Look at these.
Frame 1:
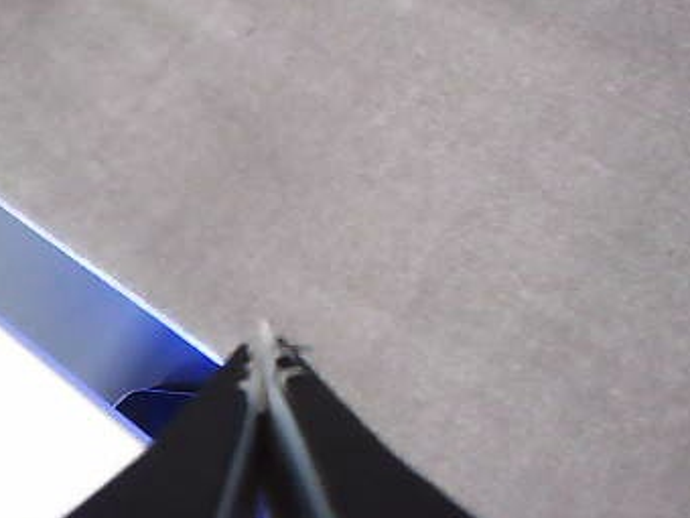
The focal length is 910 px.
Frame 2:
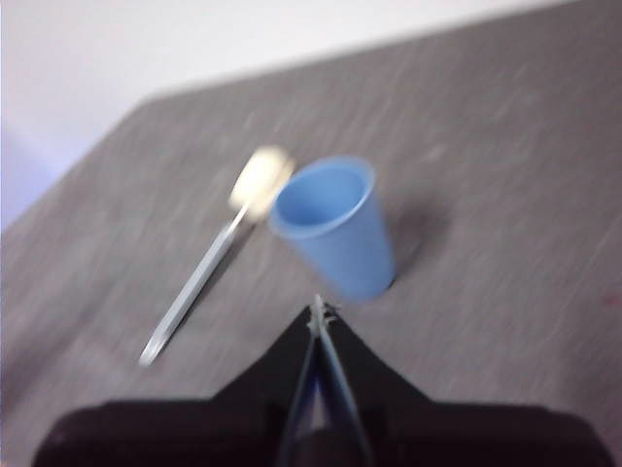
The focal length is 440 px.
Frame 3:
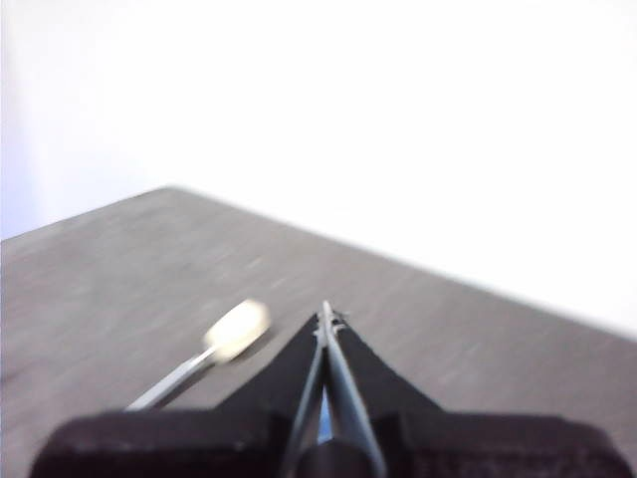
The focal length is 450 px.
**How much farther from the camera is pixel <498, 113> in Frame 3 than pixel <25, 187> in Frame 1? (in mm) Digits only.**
305

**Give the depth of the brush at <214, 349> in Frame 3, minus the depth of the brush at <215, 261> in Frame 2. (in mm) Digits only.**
109

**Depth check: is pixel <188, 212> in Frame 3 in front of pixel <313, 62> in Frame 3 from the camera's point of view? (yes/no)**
No.

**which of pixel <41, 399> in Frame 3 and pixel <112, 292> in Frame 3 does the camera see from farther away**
pixel <112, 292> in Frame 3

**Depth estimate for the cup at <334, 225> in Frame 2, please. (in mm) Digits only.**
299

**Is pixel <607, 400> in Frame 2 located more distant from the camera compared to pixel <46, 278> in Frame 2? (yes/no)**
No.

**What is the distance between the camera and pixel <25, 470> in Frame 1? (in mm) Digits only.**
364

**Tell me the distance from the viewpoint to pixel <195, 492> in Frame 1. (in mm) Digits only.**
89

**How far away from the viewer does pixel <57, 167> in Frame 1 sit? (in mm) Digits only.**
390

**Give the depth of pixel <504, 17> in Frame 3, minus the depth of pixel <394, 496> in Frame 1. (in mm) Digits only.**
551

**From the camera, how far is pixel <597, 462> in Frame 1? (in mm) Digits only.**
315

